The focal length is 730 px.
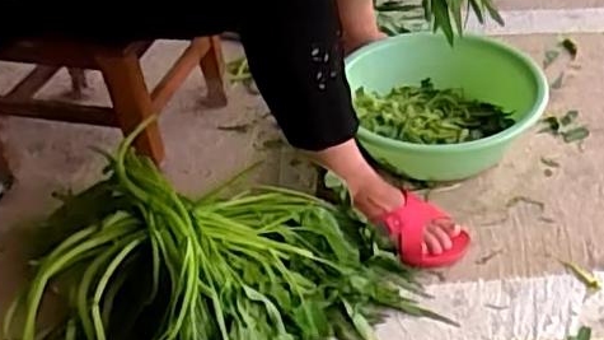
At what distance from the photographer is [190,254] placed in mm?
891

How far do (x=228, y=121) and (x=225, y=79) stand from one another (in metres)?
0.09

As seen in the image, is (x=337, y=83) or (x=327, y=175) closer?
(x=337, y=83)

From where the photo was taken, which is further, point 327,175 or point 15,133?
point 15,133

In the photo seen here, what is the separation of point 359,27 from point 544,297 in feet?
2.11

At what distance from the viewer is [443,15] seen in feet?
3.67

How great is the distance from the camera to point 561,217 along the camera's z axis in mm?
1087

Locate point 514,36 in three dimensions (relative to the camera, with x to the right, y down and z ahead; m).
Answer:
(0.452, -0.285, 1.507)

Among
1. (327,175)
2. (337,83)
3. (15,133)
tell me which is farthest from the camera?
(15,133)

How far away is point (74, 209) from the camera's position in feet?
3.63

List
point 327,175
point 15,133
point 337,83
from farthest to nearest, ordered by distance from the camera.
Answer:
point 15,133 > point 327,175 > point 337,83

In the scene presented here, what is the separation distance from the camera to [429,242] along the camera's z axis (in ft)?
3.44

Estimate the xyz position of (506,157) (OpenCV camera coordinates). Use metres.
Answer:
(0.351, -0.022, 1.214)

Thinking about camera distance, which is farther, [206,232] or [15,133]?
[15,133]

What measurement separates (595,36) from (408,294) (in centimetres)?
82.9

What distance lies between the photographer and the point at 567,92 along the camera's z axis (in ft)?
4.42

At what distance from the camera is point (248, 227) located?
3.286 ft

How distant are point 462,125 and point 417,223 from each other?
269 millimetres

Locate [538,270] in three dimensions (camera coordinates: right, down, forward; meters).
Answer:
(0.343, 0.146, 1.016)

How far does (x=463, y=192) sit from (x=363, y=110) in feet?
0.77

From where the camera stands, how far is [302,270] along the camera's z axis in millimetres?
994

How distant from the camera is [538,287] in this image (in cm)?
99.1

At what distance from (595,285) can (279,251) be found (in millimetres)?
447
